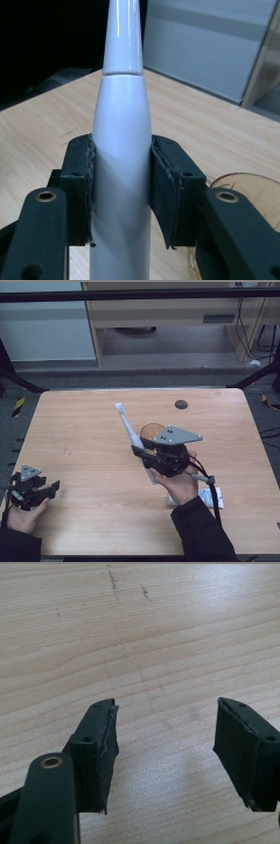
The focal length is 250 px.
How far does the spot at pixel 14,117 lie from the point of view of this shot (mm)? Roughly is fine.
444 millimetres.
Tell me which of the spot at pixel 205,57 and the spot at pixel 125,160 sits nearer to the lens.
The spot at pixel 125,160.
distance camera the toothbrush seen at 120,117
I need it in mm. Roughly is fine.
94 millimetres.
